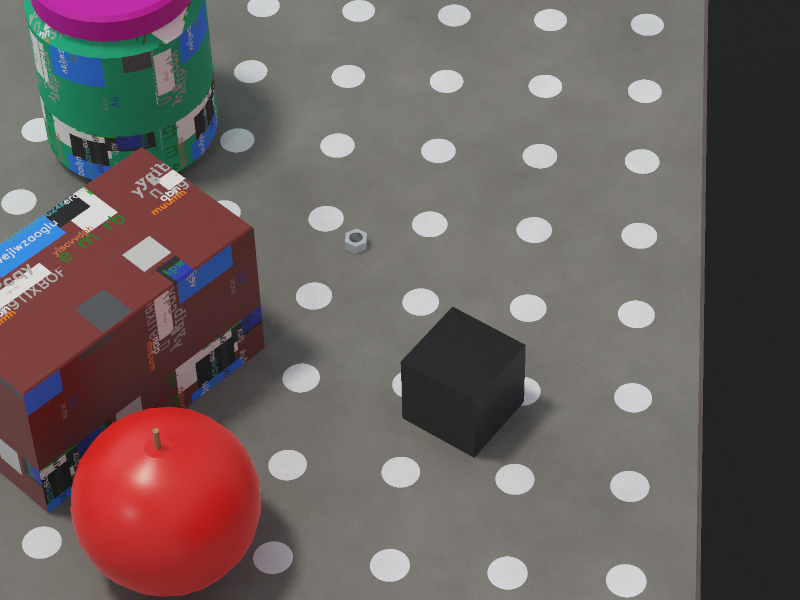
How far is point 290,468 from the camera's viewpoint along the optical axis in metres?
1.018

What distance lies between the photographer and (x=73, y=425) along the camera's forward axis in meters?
0.983

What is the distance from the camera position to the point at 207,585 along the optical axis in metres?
0.957

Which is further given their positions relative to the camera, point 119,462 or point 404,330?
point 404,330

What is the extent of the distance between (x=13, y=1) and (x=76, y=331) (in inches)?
12.02

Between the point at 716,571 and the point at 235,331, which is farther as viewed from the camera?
the point at 716,571

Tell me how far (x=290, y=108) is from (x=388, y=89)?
0.048 m

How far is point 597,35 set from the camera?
3.913 feet

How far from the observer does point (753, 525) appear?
2092 mm

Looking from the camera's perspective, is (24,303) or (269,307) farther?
(269,307)

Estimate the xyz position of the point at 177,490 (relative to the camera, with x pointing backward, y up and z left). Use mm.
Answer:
(-929, -73, 85)

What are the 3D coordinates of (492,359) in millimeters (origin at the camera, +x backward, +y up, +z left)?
(-1006, -25, -38)

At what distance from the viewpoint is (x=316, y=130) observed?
1.152 metres

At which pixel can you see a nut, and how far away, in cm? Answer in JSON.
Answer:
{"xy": [356, 236], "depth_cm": 110.2}

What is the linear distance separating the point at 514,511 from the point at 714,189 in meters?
1.398

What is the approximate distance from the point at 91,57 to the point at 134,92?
0.090ft

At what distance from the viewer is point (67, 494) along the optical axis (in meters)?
1.007

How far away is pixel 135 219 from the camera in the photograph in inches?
39.67
